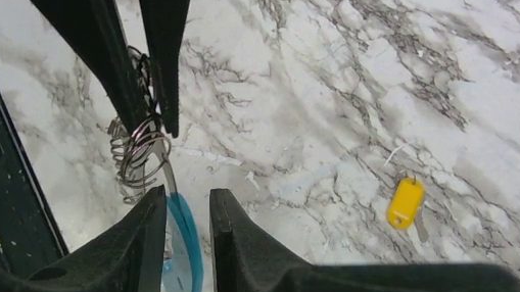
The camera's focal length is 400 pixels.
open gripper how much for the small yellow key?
2.2 cm.
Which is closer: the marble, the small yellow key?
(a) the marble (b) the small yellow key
(b) the small yellow key
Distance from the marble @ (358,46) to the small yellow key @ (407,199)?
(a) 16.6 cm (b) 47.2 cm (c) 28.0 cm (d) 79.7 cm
(a) 16.6 cm
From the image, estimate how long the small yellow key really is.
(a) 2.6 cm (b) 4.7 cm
(b) 4.7 cm
